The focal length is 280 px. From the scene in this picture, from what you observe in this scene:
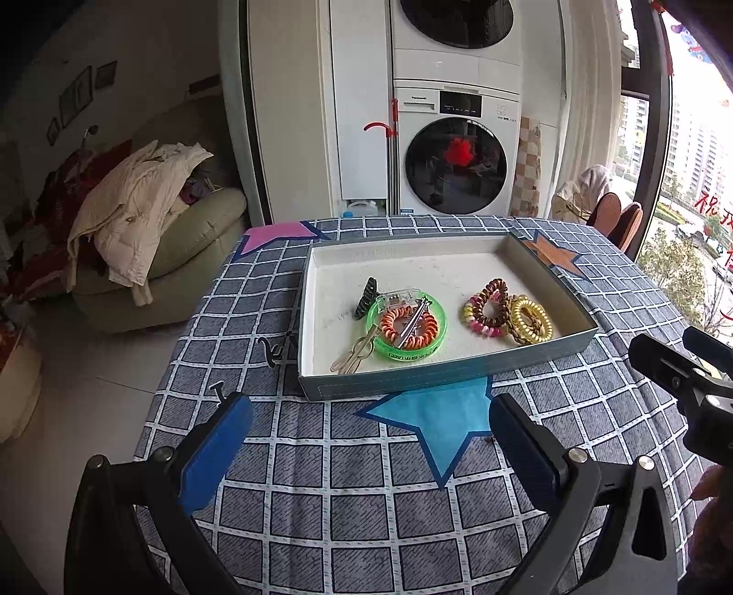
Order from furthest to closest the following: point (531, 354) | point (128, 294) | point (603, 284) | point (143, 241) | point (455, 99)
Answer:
point (455, 99) → point (128, 294) → point (143, 241) → point (603, 284) → point (531, 354)

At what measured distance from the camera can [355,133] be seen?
1110 mm

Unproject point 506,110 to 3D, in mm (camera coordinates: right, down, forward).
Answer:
(628, -932, 933)

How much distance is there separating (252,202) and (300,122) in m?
0.399

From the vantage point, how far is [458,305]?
0.301m

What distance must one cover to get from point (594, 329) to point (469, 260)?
0.201 m

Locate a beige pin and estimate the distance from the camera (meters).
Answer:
(350, 360), 0.243 meters

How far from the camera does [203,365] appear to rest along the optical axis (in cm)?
25.7

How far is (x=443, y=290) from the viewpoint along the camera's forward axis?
0.323m

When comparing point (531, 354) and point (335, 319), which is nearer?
point (531, 354)

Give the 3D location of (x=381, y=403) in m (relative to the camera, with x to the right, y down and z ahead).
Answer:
(0.010, 0.073, 0.222)

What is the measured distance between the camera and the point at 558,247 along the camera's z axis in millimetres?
412

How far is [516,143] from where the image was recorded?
104.0 cm

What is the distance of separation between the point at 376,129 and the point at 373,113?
195 millimetres

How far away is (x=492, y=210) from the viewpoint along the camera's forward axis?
50.68 inches

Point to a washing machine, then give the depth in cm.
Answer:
(458, 150), 109.5 cm

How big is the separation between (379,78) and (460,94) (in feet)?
1.192

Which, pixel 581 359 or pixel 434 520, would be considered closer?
pixel 434 520

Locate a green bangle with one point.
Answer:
(406, 354)

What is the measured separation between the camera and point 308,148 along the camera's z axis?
892mm

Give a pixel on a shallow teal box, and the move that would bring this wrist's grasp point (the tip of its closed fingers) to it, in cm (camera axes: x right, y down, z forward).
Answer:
(426, 376), offset (4.5, 1.5, 8.4)
